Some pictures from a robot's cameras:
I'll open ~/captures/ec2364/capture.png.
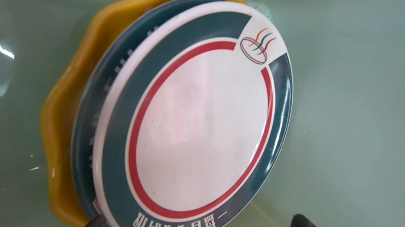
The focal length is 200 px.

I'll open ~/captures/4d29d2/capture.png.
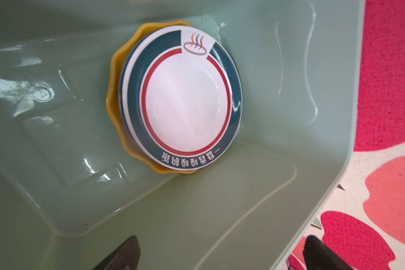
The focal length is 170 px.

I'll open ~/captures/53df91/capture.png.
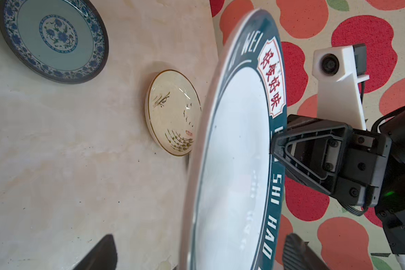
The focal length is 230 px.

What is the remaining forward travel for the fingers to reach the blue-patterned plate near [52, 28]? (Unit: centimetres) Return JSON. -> {"estimate_cm": 30.0}
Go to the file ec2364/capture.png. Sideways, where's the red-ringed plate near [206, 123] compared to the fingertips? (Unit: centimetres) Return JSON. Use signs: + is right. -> {"right_cm": 0.6}
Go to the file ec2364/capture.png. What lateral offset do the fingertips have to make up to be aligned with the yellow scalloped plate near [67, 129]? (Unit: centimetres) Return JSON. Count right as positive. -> {"right_cm": -6.5}
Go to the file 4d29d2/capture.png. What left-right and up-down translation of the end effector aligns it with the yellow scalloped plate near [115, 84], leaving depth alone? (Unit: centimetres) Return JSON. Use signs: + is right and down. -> {"right_cm": -11.8, "down_cm": -6.0}
